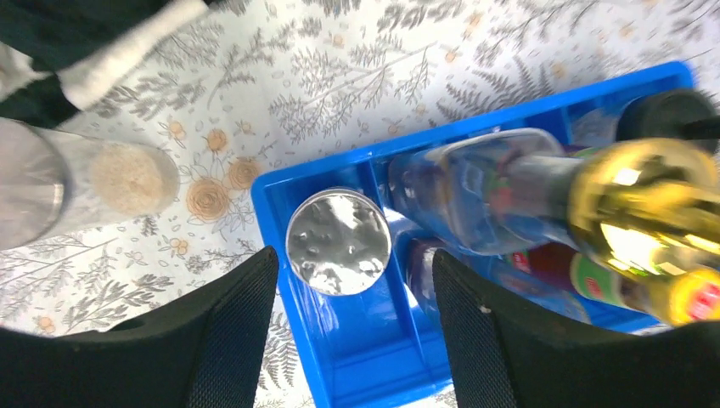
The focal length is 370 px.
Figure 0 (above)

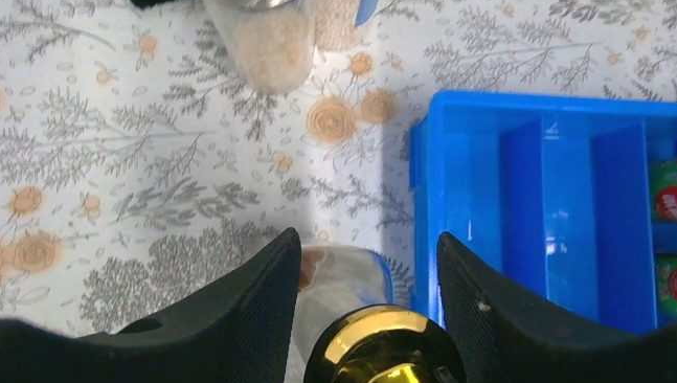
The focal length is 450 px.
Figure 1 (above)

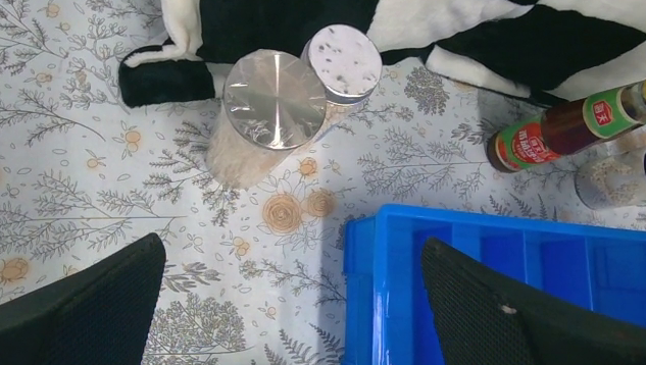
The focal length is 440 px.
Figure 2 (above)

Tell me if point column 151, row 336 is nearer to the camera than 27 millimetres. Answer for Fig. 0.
no

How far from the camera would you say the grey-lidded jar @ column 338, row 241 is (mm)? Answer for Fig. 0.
194

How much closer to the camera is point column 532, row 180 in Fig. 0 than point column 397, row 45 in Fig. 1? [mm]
258

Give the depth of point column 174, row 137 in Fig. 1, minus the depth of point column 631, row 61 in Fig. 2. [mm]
-116

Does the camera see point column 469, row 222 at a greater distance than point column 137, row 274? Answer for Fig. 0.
no

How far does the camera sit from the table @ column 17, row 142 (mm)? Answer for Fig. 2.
361

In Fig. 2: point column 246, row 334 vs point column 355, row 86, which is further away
point column 246, row 334

